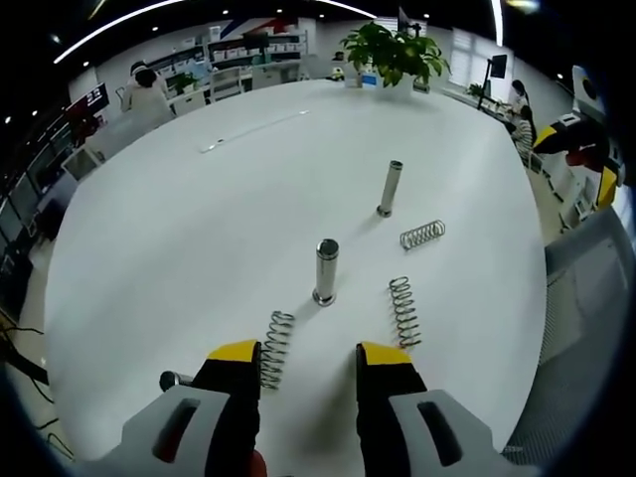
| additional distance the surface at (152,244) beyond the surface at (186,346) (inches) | 2.5 |
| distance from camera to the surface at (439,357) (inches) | 4.6 |
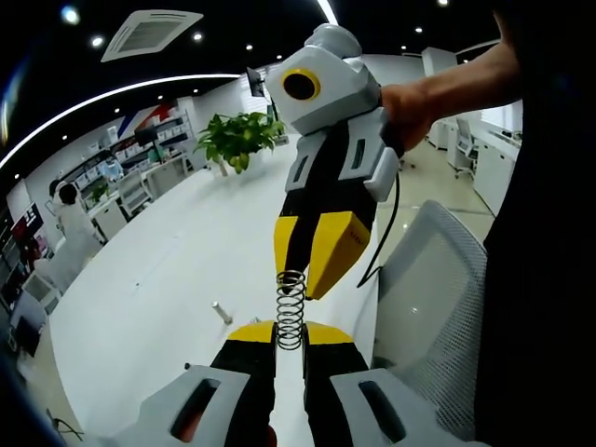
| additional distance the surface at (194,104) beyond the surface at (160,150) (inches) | 86.2 |
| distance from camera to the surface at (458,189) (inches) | 76.9 |
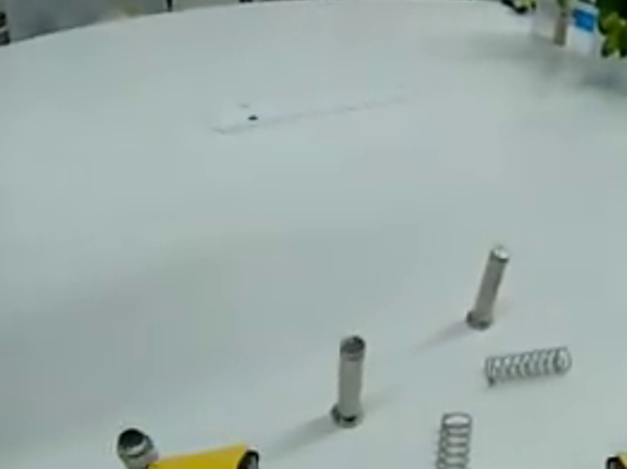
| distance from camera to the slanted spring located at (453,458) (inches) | 9.1 |
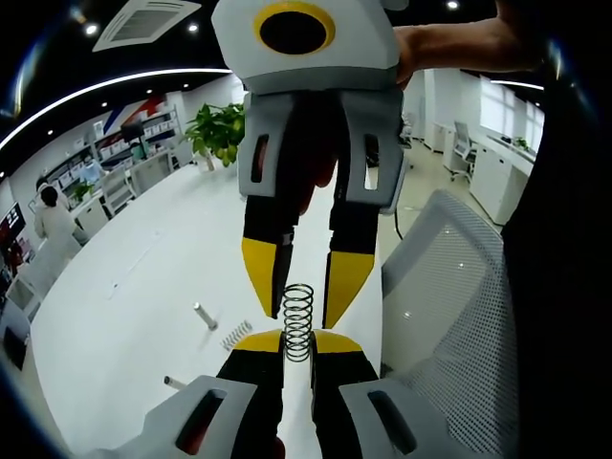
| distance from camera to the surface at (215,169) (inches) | 37.0 |
